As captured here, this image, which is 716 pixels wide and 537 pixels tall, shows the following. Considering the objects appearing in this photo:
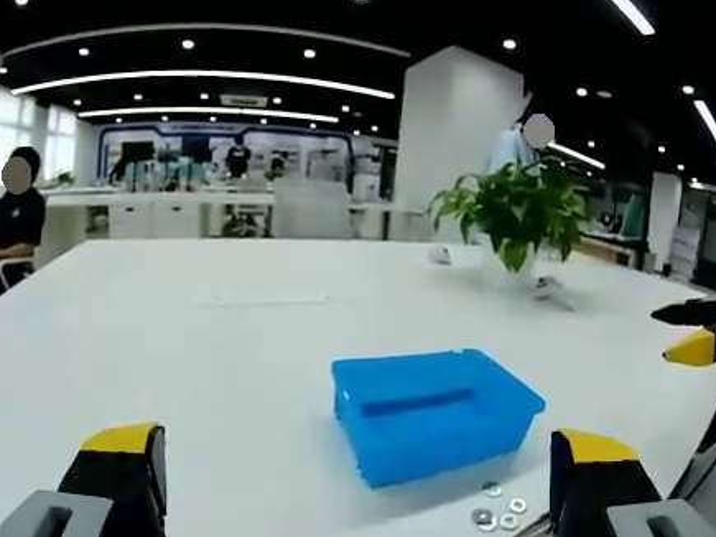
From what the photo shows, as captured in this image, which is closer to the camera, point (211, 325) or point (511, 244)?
point (211, 325)

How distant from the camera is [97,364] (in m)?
0.314

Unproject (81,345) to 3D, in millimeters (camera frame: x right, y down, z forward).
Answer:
(-362, 101, 341)

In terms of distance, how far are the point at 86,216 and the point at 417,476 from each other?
12.319 ft

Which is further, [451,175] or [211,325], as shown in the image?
[451,175]

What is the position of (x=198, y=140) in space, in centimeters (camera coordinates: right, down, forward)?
(-240.8, -190.9, 458.9)

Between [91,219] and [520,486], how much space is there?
391.5 cm

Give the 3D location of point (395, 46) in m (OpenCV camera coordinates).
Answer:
(0.414, -2.462, 3.291)

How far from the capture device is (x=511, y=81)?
2933 millimetres

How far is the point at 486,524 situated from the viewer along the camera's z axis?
0.617ft

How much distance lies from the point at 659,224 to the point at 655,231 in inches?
4.65

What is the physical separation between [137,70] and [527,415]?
16.968ft

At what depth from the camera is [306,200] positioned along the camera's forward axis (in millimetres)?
1824

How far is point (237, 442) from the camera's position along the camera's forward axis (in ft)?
0.849

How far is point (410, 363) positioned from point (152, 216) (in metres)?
2.495

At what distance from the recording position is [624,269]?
129.7 centimetres

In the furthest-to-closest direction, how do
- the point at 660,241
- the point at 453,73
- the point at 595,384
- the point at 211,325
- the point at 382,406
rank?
1. the point at 660,241
2. the point at 453,73
3. the point at 211,325
4. the point at 595,384
5. the point at 382,406

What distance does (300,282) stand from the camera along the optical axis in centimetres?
71.5

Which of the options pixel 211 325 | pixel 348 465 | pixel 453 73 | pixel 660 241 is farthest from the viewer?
pixel 660 241

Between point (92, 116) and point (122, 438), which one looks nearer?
point (122, 438)

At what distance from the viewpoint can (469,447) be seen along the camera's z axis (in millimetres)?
242

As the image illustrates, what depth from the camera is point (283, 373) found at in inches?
14.91

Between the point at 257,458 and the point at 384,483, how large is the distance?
4.04 inches
